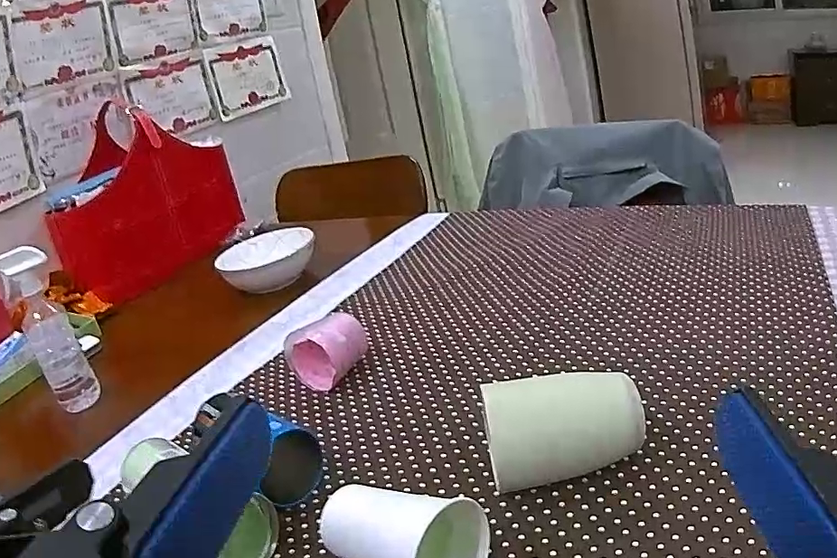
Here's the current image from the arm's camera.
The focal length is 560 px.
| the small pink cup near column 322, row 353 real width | 0.062 m. |
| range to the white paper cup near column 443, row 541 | 0.307 m. |
